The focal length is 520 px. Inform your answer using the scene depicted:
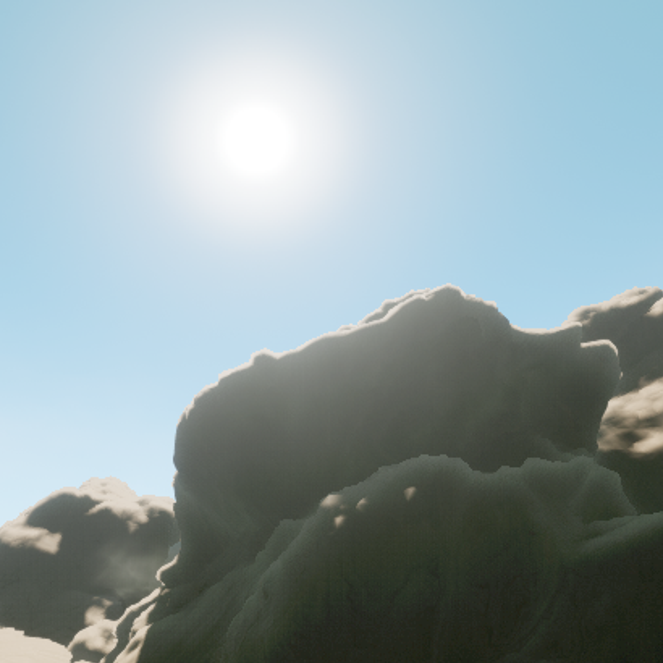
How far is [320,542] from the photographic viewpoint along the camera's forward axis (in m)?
28.0

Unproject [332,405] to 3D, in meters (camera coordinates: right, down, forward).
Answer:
(-0.10, 7.42, 49.36)

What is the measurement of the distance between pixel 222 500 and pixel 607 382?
44490 mm

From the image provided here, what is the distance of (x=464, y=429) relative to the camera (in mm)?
49416

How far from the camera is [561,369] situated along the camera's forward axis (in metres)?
59.0

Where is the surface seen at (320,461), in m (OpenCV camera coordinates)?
(-1.14, 12.79, 48.59)

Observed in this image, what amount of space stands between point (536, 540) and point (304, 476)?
24.0m

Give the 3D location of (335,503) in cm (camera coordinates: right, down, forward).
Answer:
(16, 1016, 2921)

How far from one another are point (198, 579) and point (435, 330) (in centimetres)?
3698

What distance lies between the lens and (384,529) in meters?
26.9

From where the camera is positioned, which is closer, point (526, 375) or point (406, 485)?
point (406, 485)

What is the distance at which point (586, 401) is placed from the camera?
5911 cm

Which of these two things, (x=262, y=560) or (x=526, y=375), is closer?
(x=262, y=560)

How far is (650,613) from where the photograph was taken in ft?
80.0

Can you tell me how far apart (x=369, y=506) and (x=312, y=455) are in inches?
873

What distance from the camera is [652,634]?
23.7 m

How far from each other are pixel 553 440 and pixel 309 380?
25436mm

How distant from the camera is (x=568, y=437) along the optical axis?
185ft

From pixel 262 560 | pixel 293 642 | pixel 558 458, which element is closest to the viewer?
pixel 293 642

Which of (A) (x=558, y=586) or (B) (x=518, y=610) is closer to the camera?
(B) (x=518, y=610)

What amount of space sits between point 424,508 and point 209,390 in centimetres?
3405

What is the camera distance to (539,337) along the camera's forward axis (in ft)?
194

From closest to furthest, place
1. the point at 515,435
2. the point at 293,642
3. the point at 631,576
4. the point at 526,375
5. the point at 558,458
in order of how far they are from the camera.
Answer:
the point at 293,642 → the point at 631,576 → the point at 558,458 → the point at 515,435 → the point at 526,375
